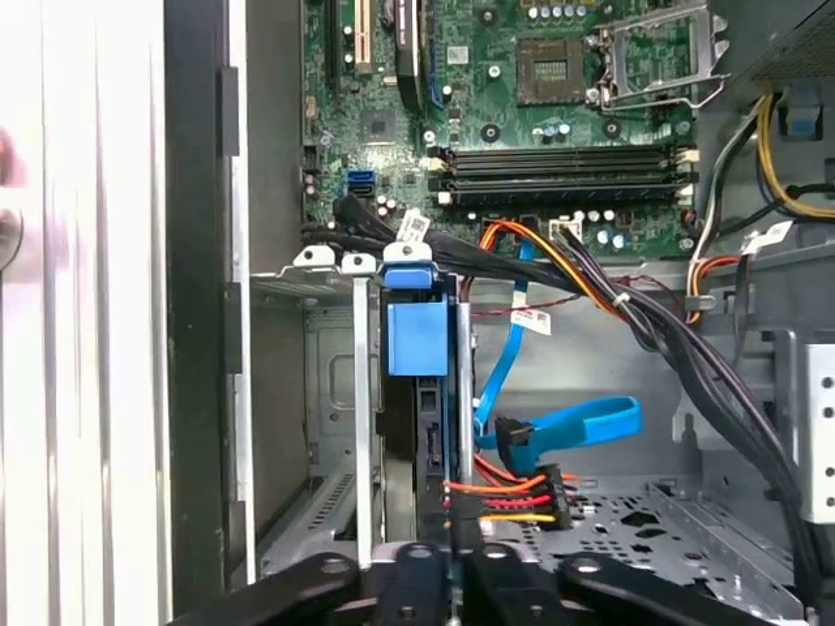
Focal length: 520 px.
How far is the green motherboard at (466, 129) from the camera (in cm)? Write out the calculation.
Physical span ~ 24.2 cm
Opposite edges: (304, 129), (693, 129)
Span in the image = 693 - 304 = 389 px
Depth = focal length * physical span / span in the image = 520 * 24.2 / 389 = 32.3 cm
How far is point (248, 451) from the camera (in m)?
0.180
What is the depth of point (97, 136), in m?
0.363
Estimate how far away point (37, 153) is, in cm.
36.5
